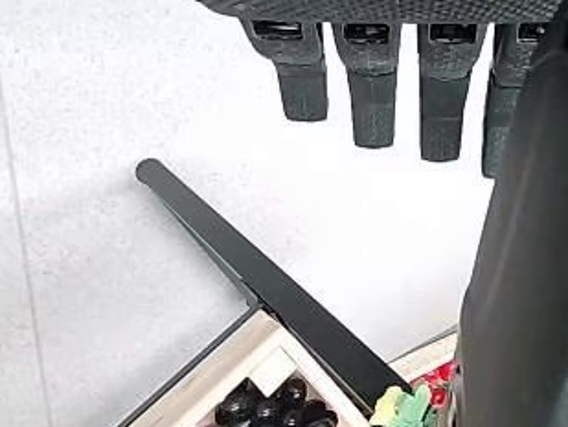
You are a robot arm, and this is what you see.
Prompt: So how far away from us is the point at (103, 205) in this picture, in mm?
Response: roughly 742 millimeters

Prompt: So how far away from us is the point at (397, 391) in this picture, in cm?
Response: roughly 37.4 centimeters

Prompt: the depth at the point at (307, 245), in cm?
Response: roughly 94.5 centimeters

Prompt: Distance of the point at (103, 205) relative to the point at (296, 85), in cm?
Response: roughly 63.8 centimeters

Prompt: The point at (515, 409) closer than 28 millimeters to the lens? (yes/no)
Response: no

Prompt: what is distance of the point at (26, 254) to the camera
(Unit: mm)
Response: roughly 725 millimeters

